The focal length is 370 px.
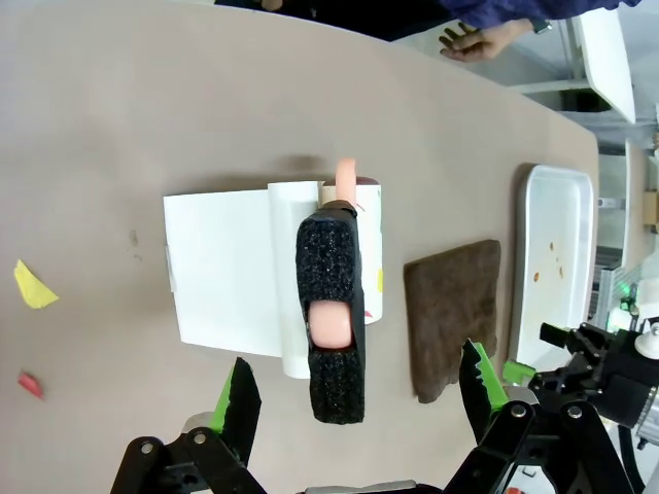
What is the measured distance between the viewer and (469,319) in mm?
432

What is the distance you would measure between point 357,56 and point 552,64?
8.448ft

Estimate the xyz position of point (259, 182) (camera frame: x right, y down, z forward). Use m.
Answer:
(-0.057, -0.062, 0.267)

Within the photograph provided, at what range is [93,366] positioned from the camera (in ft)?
0.70

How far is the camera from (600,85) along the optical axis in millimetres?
772

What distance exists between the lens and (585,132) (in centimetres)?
63.6

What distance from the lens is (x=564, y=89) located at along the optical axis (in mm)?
1010

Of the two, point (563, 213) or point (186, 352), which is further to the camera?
point (563, 213)

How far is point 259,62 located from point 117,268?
0.18m

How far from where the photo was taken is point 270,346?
21.8cm

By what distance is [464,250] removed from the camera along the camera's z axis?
1.350 ft

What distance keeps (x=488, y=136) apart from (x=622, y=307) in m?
1.91

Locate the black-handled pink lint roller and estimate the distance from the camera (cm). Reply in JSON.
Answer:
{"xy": [332, 310], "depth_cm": 13.0}

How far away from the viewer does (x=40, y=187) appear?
0.18 metres

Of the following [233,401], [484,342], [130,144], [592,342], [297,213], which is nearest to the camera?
[233,401]

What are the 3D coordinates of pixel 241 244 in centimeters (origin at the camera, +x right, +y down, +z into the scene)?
(-5.5, -1.3, 21.1)

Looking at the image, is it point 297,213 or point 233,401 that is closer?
point 233,401

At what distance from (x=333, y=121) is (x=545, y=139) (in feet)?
1.37
